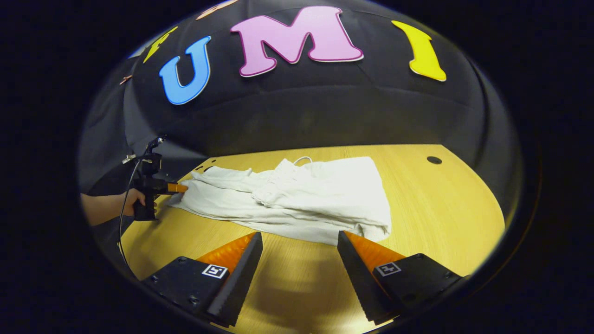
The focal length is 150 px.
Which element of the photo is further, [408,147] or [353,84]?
[408,147]

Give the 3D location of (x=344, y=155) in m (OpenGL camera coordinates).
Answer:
(0.154, 0.057, -0.473)

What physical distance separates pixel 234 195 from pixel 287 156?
25.6 centimetres

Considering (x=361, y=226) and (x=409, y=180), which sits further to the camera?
(x=409, y=180)

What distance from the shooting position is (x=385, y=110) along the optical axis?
1.245 feet

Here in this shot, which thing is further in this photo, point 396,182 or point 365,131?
point 365,131

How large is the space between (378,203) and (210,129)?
26.33 inches

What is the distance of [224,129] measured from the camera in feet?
1.79

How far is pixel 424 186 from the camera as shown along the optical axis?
254 mm

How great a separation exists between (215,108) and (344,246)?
60.6 centimetres

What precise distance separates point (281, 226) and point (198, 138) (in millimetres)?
635

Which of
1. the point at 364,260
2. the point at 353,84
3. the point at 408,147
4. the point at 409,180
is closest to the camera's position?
the point at 364,260

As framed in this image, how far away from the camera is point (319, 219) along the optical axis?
0.837ft

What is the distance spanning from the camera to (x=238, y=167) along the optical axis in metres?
0.55

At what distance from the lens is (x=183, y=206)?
365 millimetres

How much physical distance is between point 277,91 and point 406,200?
0.48 meters

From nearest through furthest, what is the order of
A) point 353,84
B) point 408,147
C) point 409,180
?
point 409,180 < point 353,84 < point 408,147

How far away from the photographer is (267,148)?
603mm

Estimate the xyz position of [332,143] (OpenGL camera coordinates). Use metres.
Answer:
(0.132, 0.115, -0.537)

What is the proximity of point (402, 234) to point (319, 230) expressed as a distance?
5.77 inches

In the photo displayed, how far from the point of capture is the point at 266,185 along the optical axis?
1.156 feet

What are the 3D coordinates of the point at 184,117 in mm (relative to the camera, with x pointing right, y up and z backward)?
(-512, 273, -487)

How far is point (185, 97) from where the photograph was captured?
0.40m
